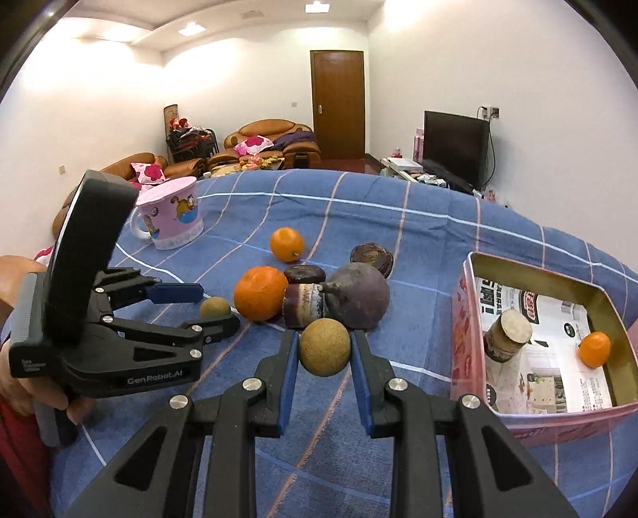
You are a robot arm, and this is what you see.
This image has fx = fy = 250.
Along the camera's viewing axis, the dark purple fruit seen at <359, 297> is 16 cm out.
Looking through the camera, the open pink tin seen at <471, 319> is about 14 cm away.
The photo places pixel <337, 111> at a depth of 348 cm.
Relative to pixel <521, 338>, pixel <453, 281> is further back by 9 cm.
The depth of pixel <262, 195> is 34 cm.
